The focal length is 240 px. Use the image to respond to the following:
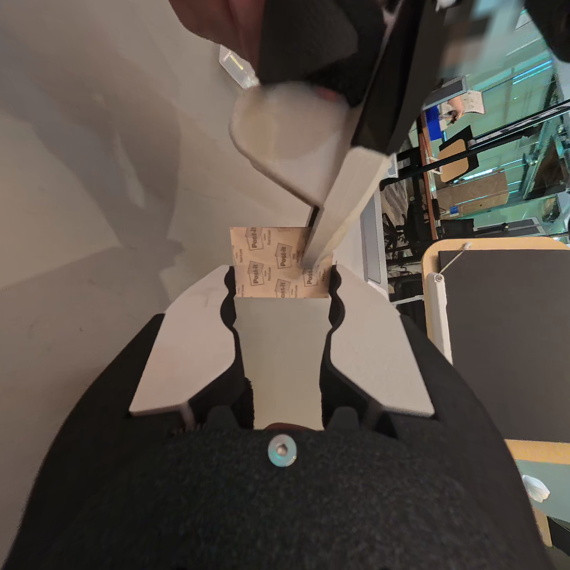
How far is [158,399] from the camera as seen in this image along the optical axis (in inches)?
2.44

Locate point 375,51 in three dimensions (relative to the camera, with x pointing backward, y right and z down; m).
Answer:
(-0.071, 0.027, -0.069)

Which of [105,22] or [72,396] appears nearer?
[72,396]

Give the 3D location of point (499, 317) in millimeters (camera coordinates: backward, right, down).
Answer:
(-380, 341, 52)

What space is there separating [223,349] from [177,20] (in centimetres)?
29.3

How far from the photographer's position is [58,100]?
0.447 feet

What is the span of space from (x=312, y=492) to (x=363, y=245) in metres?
0.529

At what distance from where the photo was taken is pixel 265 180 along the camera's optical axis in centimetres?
28.0

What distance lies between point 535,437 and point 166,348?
0.514 meters

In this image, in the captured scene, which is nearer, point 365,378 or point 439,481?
point 439,481

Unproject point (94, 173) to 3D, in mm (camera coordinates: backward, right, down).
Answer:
(-146, -116, -68)

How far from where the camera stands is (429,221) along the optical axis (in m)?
2.175

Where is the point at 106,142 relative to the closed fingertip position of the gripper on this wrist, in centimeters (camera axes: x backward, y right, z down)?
(-1.0, -11.4, -8.1)

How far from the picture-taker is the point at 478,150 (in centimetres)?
87.5

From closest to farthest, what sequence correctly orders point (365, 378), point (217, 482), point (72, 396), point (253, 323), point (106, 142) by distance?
point (217, 482), point (365, 378), point (72, 396), point (106, 142), point (253, 323)

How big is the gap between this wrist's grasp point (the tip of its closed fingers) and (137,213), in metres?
0.109

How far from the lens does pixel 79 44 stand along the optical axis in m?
0.148

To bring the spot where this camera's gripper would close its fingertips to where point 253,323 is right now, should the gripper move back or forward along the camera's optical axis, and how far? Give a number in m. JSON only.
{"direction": "forward", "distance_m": 0.093}

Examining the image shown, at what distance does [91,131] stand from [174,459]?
0.190 meters

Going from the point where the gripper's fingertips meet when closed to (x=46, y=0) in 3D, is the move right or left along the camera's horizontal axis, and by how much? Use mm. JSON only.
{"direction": "left", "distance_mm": 136}

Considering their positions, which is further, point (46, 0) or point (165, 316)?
point (46, 0)

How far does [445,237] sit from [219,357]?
336.3 cm

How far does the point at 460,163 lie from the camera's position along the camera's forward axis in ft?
7.329

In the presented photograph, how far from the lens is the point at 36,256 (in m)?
0.122

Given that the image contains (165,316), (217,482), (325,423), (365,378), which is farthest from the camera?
(325,423)

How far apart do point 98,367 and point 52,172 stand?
111 mm

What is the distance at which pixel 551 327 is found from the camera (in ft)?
1.223
